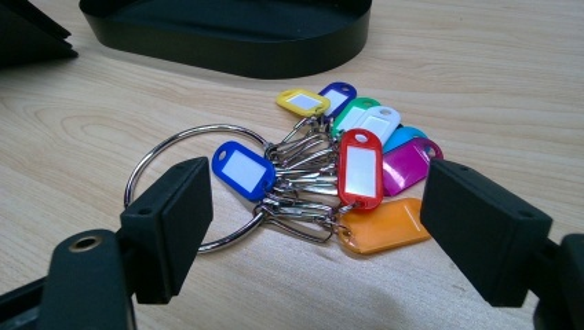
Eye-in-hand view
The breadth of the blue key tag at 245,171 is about 2.0 centimetres.
